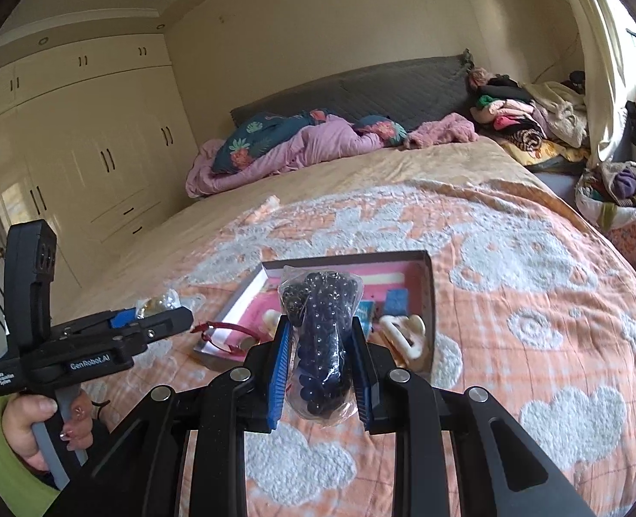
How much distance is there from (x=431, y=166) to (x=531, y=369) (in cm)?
88.3

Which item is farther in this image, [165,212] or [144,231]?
[165,212]

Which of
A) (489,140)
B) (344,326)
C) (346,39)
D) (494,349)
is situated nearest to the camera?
(344,326)

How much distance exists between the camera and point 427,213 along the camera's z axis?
576 mm

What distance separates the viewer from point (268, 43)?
1843 millimetres

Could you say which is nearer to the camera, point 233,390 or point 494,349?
point 233,390

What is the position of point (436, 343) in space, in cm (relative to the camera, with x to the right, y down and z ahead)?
(13.7, 9.8, 27.3)

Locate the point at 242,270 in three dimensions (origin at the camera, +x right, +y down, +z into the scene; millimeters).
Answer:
(-162, 25, 557)

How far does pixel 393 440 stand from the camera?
197 millimetres

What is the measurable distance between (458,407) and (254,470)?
0.792 feet

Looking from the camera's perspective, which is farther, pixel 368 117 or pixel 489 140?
pixel 368 117

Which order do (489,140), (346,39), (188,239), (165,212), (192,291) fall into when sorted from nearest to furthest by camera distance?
1. (192,291)
2. (188,239)
3. (489,140)
4. (346,39)
5. (165,212)

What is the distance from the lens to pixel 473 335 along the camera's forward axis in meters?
0.259

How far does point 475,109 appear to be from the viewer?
4.551 ft

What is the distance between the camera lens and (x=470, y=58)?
1283 mm

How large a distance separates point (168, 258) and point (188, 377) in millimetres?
613

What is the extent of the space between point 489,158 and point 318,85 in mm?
1584

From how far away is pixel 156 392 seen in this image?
64 millimetres

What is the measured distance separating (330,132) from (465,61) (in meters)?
1.248

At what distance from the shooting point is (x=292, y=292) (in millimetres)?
126

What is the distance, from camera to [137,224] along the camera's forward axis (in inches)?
80.92

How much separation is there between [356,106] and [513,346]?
2016mm

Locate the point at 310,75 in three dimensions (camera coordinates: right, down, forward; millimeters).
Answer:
(-64, -1605, 1914)
